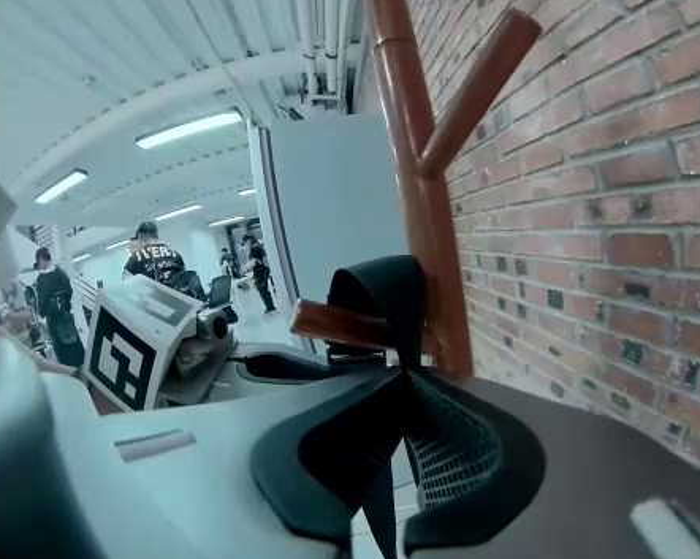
Q1. In this picture, how far from the camera is the spot at pixel column 456, row 64? [cm]
A1. 45.2 cm

Q2. Could you figure out which of the spot at pixel column 328, row 239 and the spot at pixel column 455, row 382 is farther away?
A2. The spot at pixel column 328, row 239

Q3. Could you check which is nearer to the camera, the spot at pixel column 437, row 398 or the spot at pixel column 591, row 361?
A3. The spot at pixel column 437, row 398

Q4. Could you tell me how far apart the spot at pixel column 509, row 117 and the spot at pixel column 455, row 382 really are? [cm]
A4. 54.0 cm

Q5. What depth does the camera see the spot at pixel column 499, row 76 at? [cm]
A5. 6.7 cm

